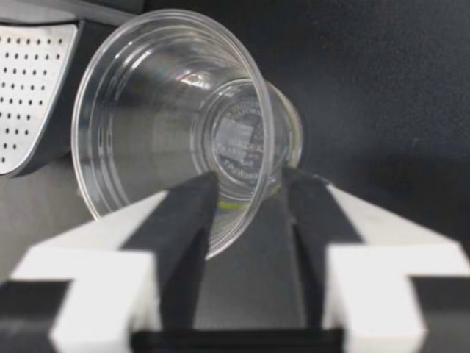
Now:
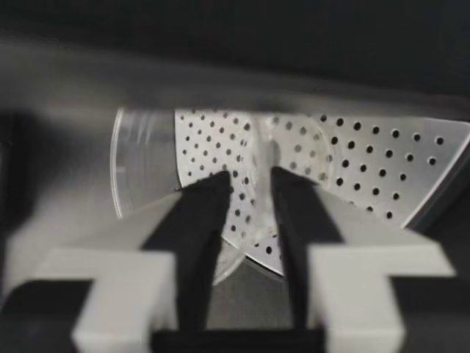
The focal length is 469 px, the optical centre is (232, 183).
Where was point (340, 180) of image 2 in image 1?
[13, 85]
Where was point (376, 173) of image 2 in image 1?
[29, 72]
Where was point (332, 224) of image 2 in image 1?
on the gripper
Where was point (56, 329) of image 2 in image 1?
on the gripper
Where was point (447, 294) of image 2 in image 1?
on the gripper
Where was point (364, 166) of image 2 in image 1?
[25, 70]
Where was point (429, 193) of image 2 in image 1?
[58, 80]
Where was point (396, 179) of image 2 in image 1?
[40, 74]
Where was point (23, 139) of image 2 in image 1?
out of view
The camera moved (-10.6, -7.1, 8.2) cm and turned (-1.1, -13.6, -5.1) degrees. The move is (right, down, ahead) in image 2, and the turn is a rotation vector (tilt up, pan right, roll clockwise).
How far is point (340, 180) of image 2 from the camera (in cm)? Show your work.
Match in image 1: (13, 85)
Lens distortion: small
Without the rotation = (13, 85) rotated by (1.1, 13.6, 5.1) degrees = (145, 70)
Disparity in x = 145 - 340 = -195 px
Pixels from centre = 145 - 232 = -87 px
Depth = (focal length × move right - pixels from centre × move ahead) / disparity = (469 × (-10.6) - (-87) × 8.2) / (-195) = (-4971.4 - (-713.4)) / (-195) = -4258 / (-195) = 21.8 cm
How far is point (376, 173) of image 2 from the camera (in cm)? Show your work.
Match in image 1: (29, 72)
Lens distortion: small
Without the rotation = (29, 72) rotated by (1.1, 13.6, 5.1) degrees = (160, 58)
Disparity in x = 160 - 376 = -216 px
Pixels from centre = 160 - 232 = -72 px
Depth = (focal length × move right - pixels from centre × move ahead) / disparity = (469 × (-10.6) - (-72) × 8.2) / (-216) = (-4971.4 - (-590.4)) / (-216) = -4381 / (-216) = 20.3 cm
